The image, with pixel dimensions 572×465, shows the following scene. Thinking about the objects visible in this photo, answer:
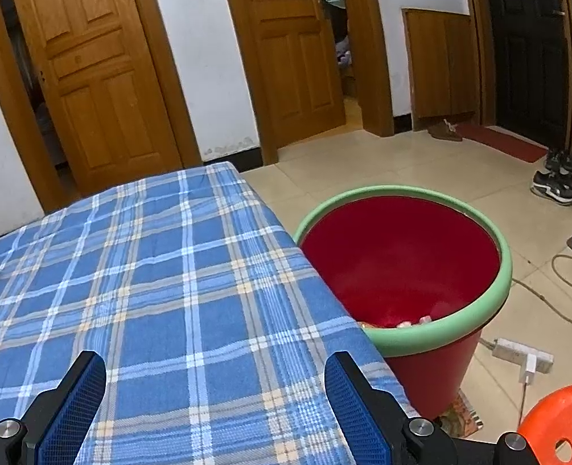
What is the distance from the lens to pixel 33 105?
1.951 m

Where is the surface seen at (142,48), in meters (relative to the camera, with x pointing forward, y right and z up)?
(1.703, -0.763, 1.079)

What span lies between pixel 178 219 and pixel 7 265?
0.277 metres

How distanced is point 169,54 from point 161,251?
64.07 inches

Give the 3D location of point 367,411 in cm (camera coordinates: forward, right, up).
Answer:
(8.2, 2.3, -4.6)

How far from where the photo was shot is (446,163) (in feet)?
6.085

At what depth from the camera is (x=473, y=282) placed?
15.23 inches

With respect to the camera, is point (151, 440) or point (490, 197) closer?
point (151, 440)

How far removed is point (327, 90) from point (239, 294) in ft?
8.094

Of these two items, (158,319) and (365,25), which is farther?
(365,25)

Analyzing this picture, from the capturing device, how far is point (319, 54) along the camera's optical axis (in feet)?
7.576

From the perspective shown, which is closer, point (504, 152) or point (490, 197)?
point (490, 197)

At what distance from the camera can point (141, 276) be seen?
1.080 ft

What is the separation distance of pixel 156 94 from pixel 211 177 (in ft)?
5.395

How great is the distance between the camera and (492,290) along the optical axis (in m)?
0.258

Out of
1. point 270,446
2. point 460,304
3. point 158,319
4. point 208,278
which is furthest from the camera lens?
point 460,304

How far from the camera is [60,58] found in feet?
5.422

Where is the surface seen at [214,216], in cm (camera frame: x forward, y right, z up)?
(41.8, -8.6, 1.9)

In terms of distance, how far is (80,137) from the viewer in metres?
1.933

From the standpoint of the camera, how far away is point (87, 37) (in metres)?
1.616

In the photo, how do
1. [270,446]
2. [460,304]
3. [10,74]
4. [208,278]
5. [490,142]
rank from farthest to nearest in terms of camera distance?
[490,142] > [10,74] > [460,304] > [208,278] > [270,446]

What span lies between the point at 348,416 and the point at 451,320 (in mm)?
190

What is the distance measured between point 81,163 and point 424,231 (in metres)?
2.240
